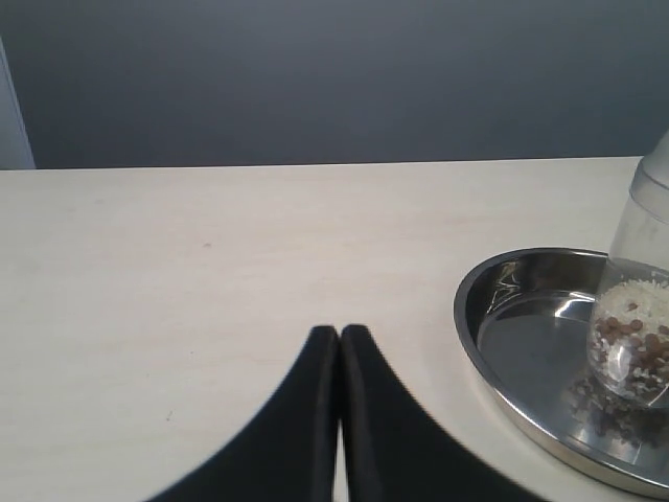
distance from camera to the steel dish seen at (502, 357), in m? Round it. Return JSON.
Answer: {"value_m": 0.40}
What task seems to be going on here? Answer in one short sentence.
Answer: The exact task is unclear, but an open space on the table and a container in a metal dish suggest something is to be picked up or put down.
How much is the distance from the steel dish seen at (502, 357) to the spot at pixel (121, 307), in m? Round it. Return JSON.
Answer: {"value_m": 0.31}
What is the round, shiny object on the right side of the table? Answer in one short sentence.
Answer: It is a shallow metal dish or tray.
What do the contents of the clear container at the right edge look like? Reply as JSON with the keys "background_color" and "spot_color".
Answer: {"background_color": "white", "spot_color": "brown"}
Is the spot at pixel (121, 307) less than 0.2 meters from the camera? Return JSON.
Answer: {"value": false}
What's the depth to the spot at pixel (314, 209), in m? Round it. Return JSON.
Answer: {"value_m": 0.59}
